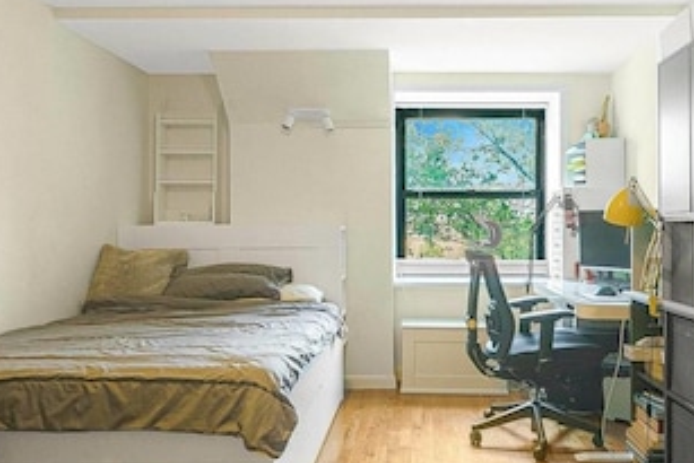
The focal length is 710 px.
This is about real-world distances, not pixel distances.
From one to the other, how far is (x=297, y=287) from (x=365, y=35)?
5.38 feet

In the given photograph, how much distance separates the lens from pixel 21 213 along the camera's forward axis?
3.88 metres

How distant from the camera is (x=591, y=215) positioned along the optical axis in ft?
14.0

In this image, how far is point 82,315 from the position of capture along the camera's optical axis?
4.45 meters

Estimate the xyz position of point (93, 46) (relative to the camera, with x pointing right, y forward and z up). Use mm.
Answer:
(-1600, 4687, 1186)

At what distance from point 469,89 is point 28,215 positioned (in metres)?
3.12

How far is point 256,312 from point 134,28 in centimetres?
183

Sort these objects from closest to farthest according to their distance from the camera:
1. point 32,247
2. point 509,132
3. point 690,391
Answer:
point 690,391 < point 32,247 < point 509,132

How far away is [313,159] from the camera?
17.0 feet

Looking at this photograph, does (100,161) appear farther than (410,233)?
No

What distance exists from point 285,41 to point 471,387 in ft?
8.67

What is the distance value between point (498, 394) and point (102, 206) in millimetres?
2944

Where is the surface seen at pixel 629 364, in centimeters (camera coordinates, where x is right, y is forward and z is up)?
(148, 362, -69)

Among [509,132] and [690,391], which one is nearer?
[690,391]

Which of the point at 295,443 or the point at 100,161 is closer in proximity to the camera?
the point at 295,443

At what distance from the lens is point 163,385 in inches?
98.4

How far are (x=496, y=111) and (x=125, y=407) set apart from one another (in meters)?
4.00

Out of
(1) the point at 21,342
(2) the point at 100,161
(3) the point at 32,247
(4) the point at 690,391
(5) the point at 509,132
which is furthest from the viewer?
(5) the point at 509,132

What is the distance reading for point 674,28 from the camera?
291cm

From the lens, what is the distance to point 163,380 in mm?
2504

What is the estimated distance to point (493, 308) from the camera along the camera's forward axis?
3703mm

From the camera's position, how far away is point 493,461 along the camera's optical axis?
138 inches

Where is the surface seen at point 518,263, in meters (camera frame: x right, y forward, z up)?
(1.38, 5.58, -0.25)
